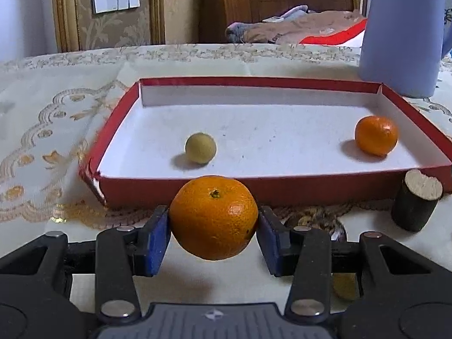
<question>width check, the large orange at (212, 213) vs 2cm: is it wider
True or false?</question>
<answer>true</answer>
<question>How wide must the gripper open to fit around the small tan fruit at (200, 147) (centimetres)? Tell me briefly.</question>
<answer>Just about 2.6cm.</answer>
<question>From this vantage point, how far off is the smaller orange at (376, 135) (centimetres)? Answer in a sentence.</question>
<answer>It's 27.9cm away.</answer>
